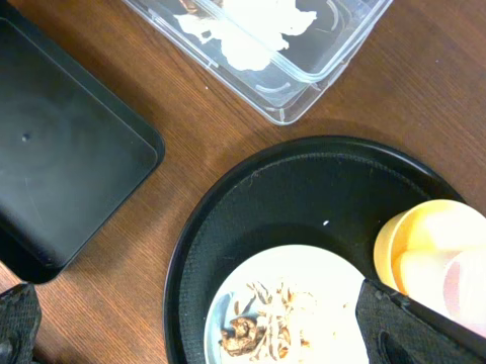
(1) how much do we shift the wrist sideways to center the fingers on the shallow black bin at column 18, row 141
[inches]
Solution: 7.7 in left
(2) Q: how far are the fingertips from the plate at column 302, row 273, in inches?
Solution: 11.0 in
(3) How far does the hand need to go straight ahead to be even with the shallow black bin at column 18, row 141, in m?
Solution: 0.262 m
